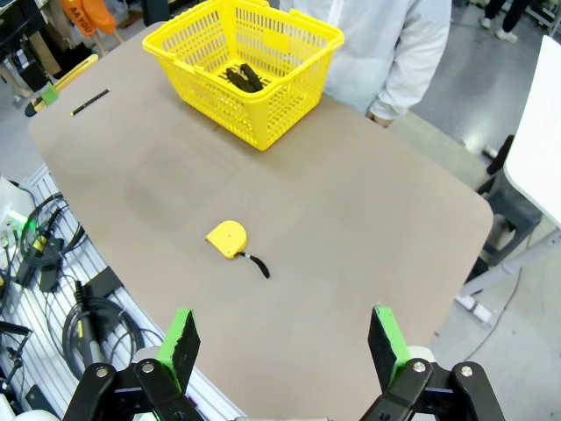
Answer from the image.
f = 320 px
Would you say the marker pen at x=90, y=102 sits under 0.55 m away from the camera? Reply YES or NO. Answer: NO
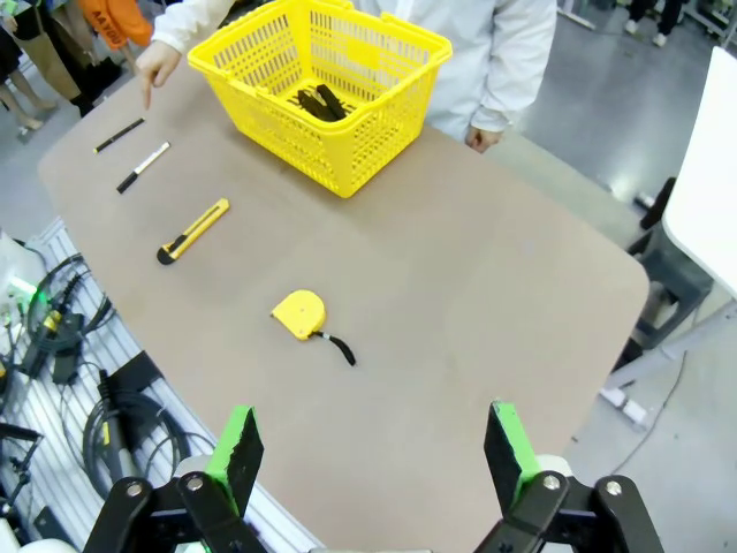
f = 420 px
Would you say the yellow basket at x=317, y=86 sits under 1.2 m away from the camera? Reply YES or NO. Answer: YES
